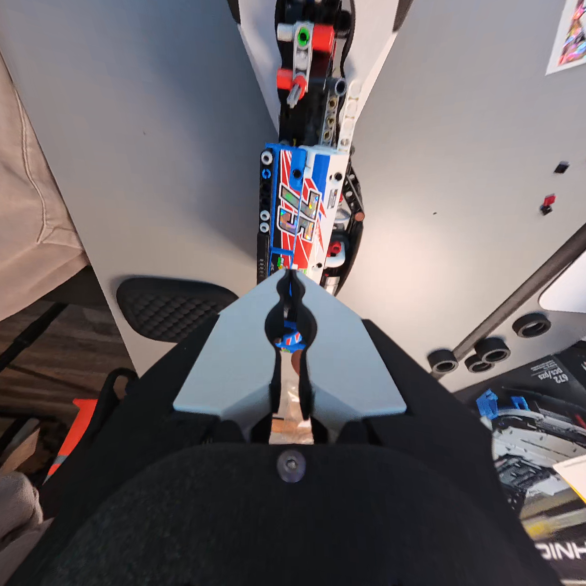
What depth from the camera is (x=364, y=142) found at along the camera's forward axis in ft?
0.763

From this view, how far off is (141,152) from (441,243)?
1.128 ft

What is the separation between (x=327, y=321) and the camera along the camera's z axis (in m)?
0.093

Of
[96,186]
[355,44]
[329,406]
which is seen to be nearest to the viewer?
[329,406]

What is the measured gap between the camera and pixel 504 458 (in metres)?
0.409

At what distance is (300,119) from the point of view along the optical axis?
142mm

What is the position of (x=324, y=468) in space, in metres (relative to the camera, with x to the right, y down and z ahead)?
(0.006, 0.035, 0.049)

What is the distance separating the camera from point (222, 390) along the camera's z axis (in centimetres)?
6.8

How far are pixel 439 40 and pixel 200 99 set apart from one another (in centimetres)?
19.6

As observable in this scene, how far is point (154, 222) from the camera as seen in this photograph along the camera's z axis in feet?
0.965

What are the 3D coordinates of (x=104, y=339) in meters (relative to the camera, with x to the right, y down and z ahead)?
(-1.237, 0.308, 1.616)

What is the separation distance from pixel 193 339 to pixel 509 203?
340mm

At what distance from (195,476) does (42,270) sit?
0.380 m

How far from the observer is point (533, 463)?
0.379 meters

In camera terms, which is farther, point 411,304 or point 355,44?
point 411,304

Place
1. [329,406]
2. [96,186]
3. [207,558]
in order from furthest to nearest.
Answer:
[96,186] > [329,406] > [207,558]

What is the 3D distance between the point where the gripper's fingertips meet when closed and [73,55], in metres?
0.256

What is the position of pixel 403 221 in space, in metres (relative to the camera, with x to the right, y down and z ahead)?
(0.126, -0.082, 0.282)

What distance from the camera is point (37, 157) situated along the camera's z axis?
0.819 feet

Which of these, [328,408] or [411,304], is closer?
[328,408]

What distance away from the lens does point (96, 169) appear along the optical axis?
0.257 m

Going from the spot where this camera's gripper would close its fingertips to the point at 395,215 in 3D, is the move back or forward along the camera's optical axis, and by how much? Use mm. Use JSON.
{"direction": "forward", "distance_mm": 125}

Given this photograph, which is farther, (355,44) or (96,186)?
(96,186)

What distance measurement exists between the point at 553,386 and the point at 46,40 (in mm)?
748

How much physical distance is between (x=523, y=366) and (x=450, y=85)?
0.490 metres

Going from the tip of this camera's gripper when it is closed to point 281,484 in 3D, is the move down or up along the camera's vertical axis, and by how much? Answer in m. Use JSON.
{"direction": "down", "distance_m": 0.051}

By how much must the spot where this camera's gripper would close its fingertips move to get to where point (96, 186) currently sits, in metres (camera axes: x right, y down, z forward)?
(-0.214, -0.102, 0.116)
